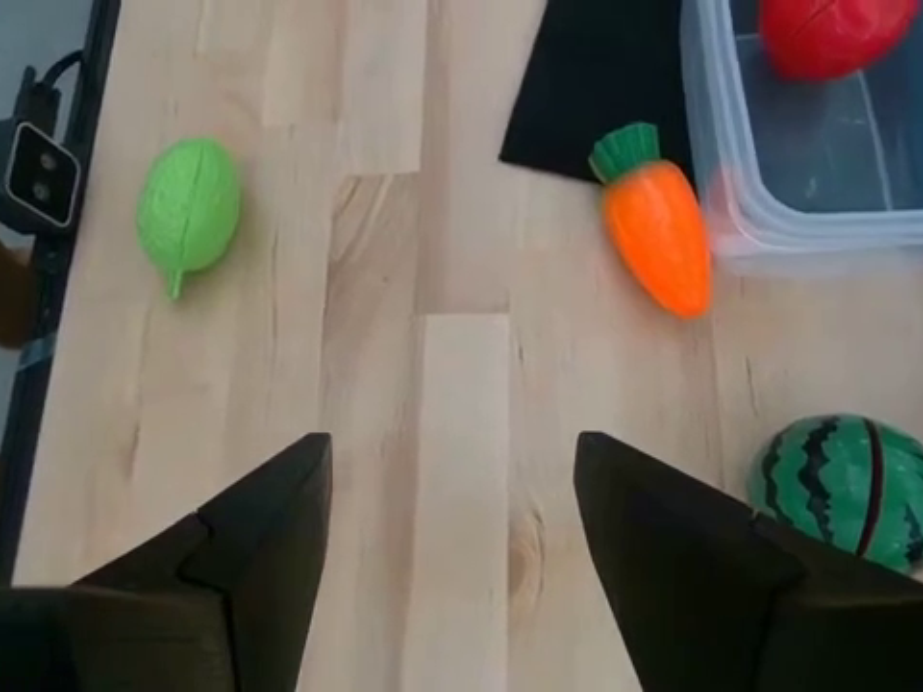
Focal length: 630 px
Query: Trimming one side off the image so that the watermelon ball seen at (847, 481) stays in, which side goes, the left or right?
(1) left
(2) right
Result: 1
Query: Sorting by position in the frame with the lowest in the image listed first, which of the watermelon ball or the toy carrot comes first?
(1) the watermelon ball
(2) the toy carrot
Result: 1
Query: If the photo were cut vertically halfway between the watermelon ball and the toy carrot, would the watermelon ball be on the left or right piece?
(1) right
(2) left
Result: 1
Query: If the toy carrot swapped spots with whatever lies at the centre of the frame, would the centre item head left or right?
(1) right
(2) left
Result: 1
